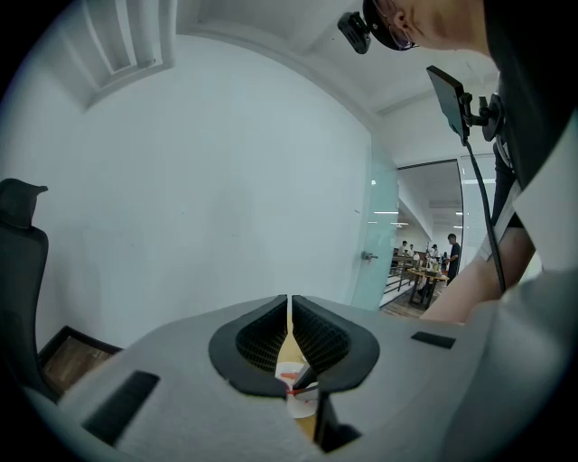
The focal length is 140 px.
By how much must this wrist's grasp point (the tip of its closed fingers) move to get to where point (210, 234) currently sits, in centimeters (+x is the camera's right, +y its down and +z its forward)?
(-40.4, -3.1, 52.8)

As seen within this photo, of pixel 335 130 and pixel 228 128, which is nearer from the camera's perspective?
pixel 228 128

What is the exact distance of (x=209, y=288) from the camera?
63.9 centimetres

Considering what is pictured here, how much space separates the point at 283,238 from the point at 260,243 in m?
0.146

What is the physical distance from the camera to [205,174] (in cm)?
60.3

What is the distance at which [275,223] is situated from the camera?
31.82 inches

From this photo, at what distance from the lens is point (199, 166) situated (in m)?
0.584

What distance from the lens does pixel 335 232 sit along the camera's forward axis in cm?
106.5

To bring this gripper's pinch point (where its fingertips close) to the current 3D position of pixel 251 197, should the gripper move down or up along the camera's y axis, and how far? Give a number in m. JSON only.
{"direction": "up", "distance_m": 0.235}

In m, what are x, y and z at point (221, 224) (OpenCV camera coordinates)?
(-0.346, -0.028, 0.661)

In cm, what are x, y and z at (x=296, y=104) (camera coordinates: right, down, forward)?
(6.0, -96.4, 82.4)

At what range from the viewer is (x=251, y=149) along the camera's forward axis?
707 mm

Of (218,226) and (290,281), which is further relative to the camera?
(290,281)

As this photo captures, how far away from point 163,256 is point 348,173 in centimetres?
143.9

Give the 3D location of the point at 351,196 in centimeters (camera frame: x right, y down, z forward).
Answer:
(56.8, -30.4, 115.1)

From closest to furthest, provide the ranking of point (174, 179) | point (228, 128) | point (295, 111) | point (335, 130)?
point (174, 179) → point (228, 128) → point (295, 111) → point (335, 130)

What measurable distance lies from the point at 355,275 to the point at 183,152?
1.637 metres

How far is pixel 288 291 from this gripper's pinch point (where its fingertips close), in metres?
0.855

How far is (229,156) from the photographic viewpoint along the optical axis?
654 mm

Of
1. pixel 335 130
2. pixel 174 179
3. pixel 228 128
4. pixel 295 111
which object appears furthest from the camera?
pixel 335 130

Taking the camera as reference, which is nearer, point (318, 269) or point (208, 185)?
point (208, 185)

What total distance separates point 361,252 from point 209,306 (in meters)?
1.222

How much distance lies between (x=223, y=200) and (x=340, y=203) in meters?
0.870

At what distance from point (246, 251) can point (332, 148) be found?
3.424 ft

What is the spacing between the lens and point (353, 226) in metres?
1.180

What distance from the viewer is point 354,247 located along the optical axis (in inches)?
47.63

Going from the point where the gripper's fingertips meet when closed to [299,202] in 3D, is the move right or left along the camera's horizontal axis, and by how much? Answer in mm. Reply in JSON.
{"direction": "right", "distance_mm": 61}
